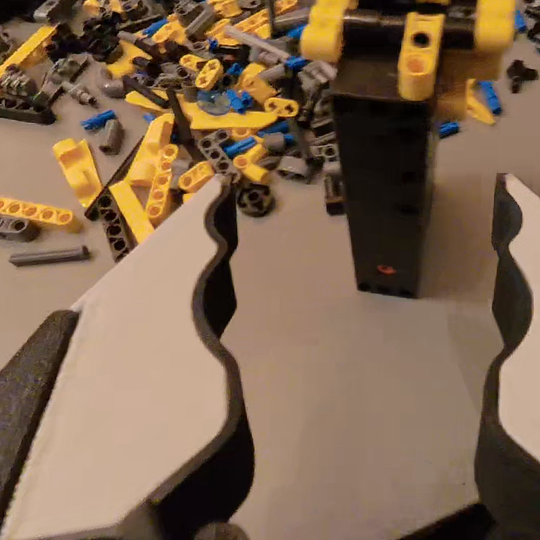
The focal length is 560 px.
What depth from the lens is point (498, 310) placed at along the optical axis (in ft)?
0.35

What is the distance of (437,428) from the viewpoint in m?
0.19

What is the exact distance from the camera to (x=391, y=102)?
0.12m

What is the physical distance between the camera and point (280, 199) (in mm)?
246

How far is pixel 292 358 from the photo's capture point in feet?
0.69

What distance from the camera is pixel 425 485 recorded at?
0.592 feet

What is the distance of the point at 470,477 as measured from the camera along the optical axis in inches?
7.01

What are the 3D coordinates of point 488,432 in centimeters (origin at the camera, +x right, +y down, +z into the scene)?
(3.0, 2.2, 7.2)

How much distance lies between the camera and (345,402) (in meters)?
0.20

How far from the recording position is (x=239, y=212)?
0.811 ft
